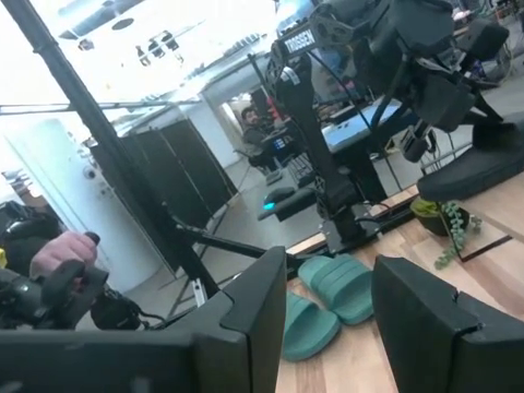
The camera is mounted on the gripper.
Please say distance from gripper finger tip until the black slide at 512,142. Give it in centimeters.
approx. 44.6cm
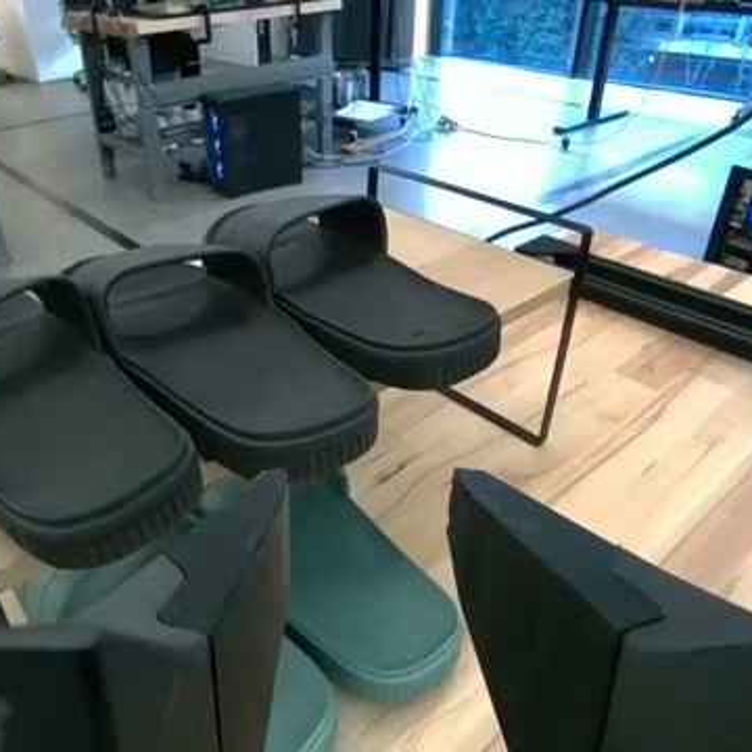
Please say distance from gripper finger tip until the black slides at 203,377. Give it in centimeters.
approx. 21.3cm
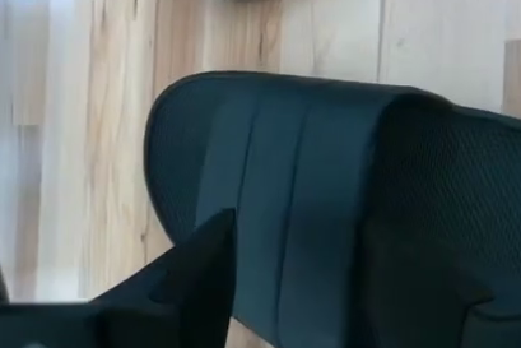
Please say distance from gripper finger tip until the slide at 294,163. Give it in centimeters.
approx. 1.8cm
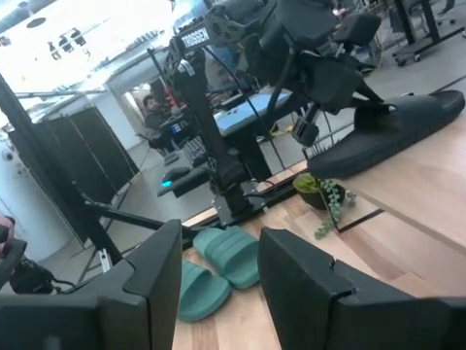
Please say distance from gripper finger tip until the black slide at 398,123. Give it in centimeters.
approx. 44.1cm
